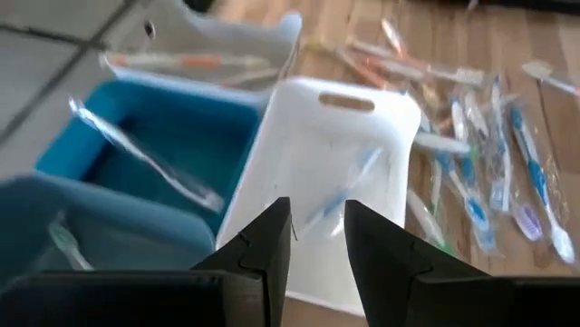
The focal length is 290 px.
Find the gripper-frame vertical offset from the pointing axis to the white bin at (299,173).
Down: 0.063 m.
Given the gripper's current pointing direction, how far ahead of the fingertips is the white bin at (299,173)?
0.206 m.
